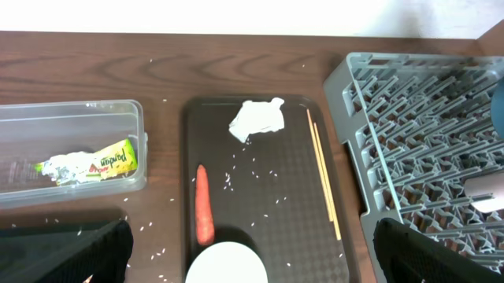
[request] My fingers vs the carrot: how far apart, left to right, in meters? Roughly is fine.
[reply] Left 0.08 meters
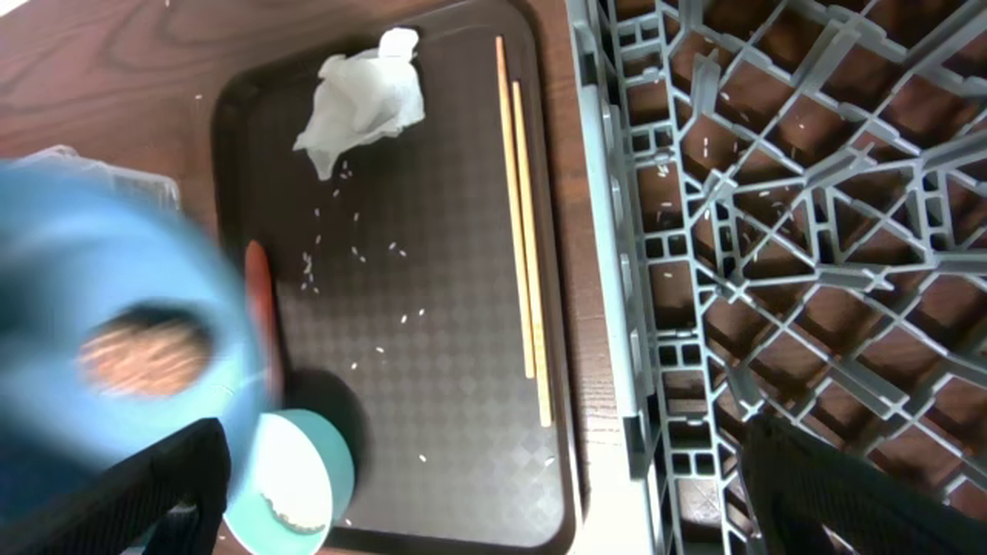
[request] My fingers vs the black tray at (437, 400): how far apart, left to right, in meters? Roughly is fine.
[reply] Left 0.04 meters
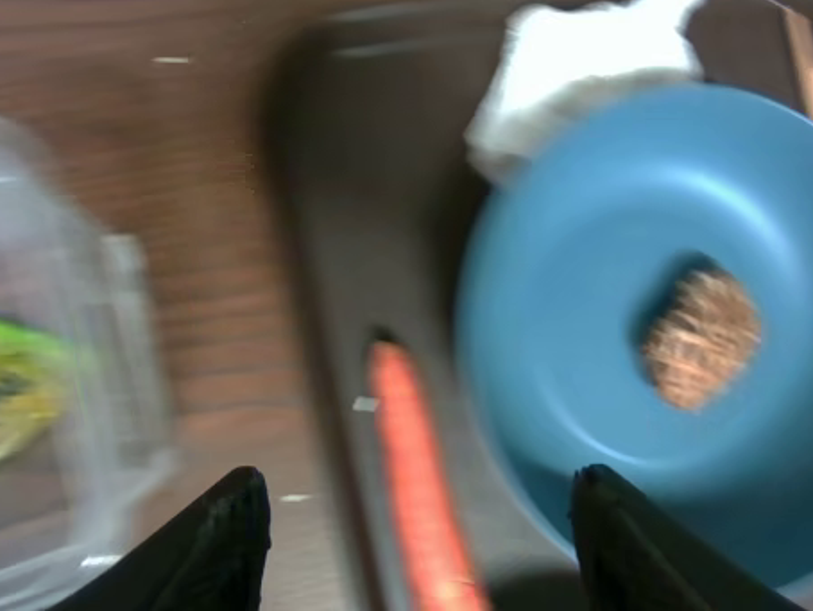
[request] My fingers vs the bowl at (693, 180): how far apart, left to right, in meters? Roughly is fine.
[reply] Right 0.13 meters
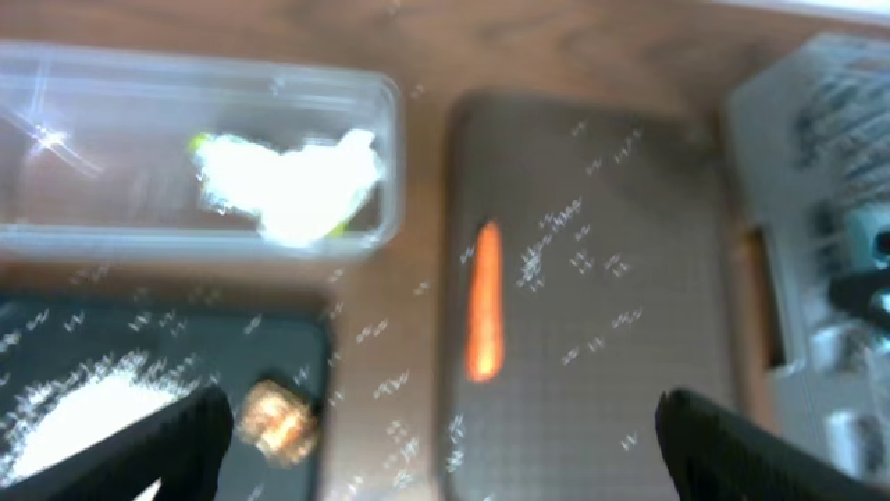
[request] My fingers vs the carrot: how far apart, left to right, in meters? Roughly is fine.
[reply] Right 0.03 meters
